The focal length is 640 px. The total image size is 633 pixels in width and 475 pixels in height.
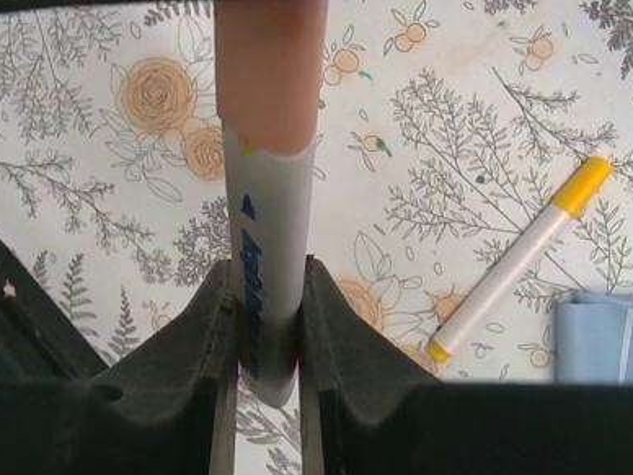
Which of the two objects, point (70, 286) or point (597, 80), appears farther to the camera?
point (70, 286)

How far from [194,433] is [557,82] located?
29.5 centimetres

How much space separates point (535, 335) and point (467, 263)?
0.156 feet

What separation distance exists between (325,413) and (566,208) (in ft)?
0.876

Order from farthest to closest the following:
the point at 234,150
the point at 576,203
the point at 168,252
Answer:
1. the point at 168,252
2. the point at 576,203
3. the point at 234,150

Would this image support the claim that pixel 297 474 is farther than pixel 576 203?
Yes

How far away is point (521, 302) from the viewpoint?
320mm

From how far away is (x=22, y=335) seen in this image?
33.7cm

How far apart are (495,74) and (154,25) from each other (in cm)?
17.3

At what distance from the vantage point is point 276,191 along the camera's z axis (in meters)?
0.086

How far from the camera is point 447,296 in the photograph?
1.054ft

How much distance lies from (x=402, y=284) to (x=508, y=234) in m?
0.057

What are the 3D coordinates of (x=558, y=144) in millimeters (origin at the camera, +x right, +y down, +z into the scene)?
(117, -45, 313)

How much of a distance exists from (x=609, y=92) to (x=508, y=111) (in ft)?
0.158

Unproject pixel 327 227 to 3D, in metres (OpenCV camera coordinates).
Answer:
(0.005, -0.005, 0.322)

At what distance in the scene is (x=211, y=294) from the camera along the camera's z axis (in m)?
0.116

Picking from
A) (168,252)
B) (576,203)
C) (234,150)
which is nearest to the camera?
(234,150)

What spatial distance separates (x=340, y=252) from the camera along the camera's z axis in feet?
1.059

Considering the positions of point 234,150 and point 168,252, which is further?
point 168,252

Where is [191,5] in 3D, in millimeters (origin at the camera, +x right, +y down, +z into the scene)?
(-64, -119, 317)

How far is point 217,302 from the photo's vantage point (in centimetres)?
11.2

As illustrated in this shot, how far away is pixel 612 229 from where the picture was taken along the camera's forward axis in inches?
12.39

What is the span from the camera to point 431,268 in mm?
321
